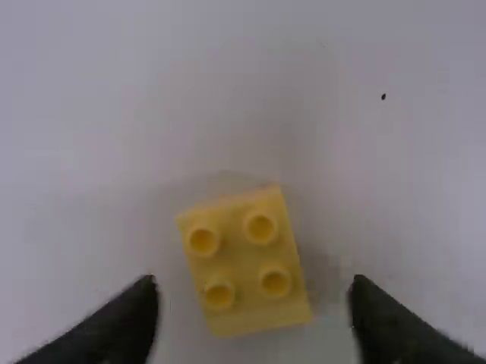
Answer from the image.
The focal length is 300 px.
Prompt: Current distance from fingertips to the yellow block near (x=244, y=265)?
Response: 0.015 m.

